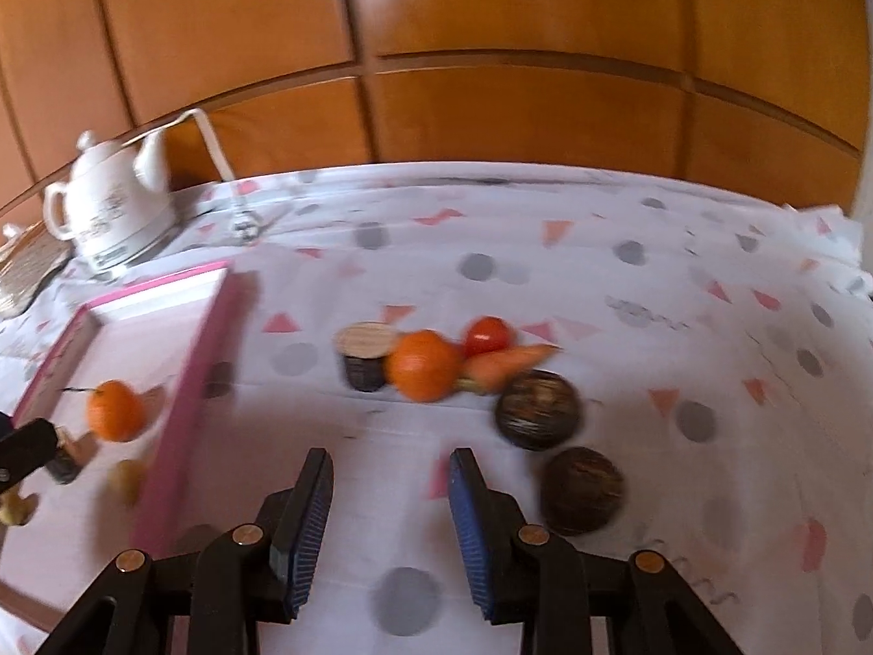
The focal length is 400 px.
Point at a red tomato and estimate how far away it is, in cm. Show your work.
Pixel: (489, 333)
Edge pixels: (464, 340), (511, 328)
Apparent span = √((511 − 464)² + (340 − 328)²) = 49 px
Actual span ≈ 2.9 cm
Distance from the camera = focal length × actual span / apparent span = 400 × 2.9 / 49 = 23.7 cm
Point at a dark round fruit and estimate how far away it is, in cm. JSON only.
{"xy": [583, 489], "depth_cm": 14.7}
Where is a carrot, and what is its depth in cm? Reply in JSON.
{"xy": [486, 374], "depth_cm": 21.2}
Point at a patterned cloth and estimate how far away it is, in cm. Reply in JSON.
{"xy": [637, 278], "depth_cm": 27.3}
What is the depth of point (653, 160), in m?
0.35
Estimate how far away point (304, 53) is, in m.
0.36
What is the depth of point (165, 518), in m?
0.17
